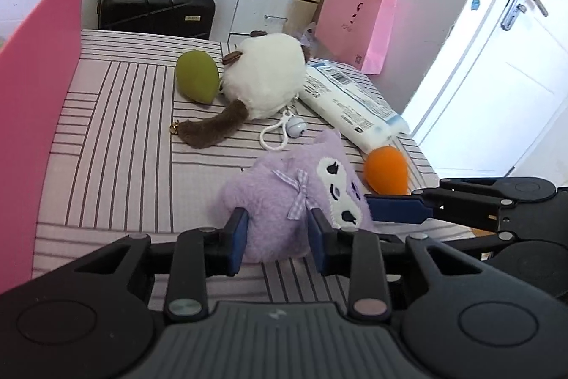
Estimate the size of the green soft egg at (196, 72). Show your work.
True size ≈ 4.9 cm
Edge pixels: (194, 103), (199, 50)
Size in pixels = √((199 − 194)² + (103 − 50)²) = 53 px
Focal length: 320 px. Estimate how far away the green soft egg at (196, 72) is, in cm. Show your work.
Depth = focal length × true size ÷ size in pixels = 320 × 4.9 ÷ 53 = 29.6 cm
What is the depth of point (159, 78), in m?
0.298
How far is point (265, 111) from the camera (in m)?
0.274
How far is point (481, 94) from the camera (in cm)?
85.5
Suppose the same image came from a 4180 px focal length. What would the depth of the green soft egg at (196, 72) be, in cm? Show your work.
Depth = focal length × true size ÷ size in pixels = 4180 × 4.9 ÷ 53 = 386.5 cm
